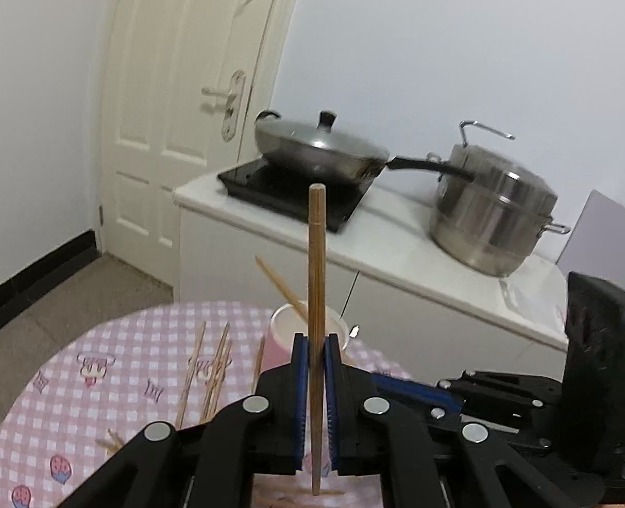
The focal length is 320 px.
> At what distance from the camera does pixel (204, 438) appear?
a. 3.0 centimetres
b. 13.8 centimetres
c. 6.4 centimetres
c
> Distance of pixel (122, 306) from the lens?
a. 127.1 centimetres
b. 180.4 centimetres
a
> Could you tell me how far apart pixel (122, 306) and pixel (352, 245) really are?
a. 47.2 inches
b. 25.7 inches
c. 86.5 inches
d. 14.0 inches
a
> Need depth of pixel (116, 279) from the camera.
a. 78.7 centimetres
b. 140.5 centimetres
b
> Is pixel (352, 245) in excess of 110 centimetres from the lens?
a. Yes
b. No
b
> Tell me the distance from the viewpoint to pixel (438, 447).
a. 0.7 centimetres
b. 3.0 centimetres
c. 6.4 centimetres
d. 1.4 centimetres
c
